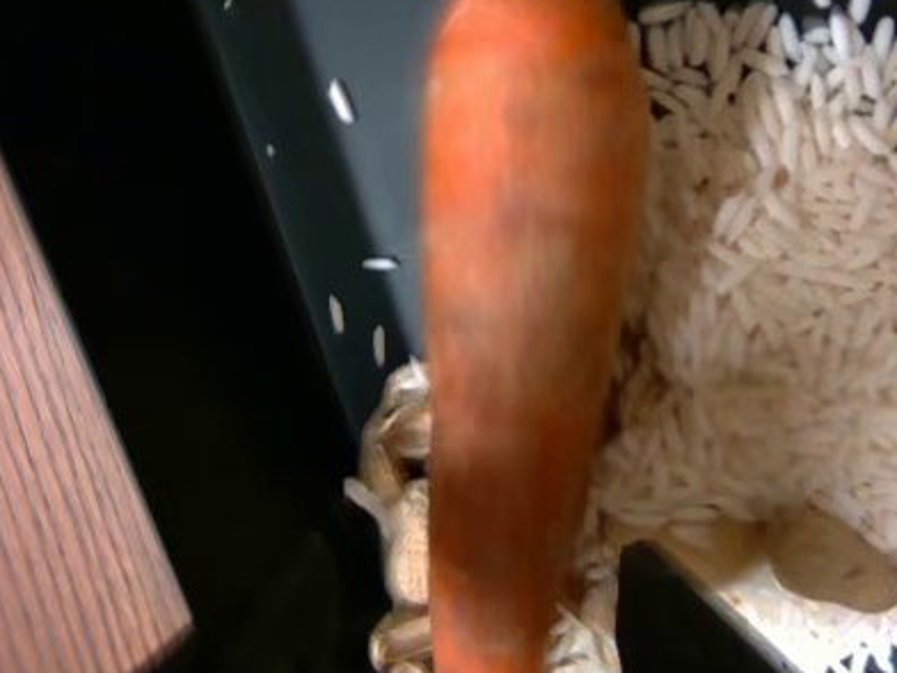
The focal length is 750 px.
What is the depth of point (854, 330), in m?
0.101
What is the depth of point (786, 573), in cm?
10.5
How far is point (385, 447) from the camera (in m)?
0.130
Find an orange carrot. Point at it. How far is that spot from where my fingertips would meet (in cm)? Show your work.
Where the fingertips would meet: at (468, 572), depth ≈ 9.5 cm
Orange carrot: at (520, 330), depth ≈ 9.1 cm
Forward = object depth − fingertip depth = 9.1 − 9.5 = -0.4 cm
Right of the fingertips ≈ 0.6 cm
Down from the fingertips ≈ -3.1 cm
Straight-line distance = √(forward² + right² + down²) = √((-0.4)² + 0.6² + (-3.1)²) = 3.2 cm
